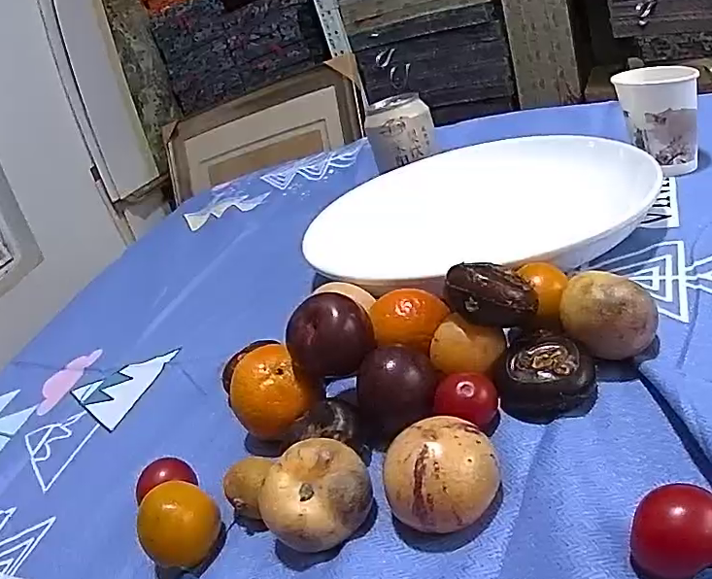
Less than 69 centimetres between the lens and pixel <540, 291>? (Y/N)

Y

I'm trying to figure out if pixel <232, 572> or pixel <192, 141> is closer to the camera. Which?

pixel <232, 572>

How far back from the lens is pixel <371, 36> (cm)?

149.7 centimetres

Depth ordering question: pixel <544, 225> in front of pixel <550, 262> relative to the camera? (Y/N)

N

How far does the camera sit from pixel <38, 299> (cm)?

143.4 centimetres

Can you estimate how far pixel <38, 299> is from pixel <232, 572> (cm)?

145.2 centimetres

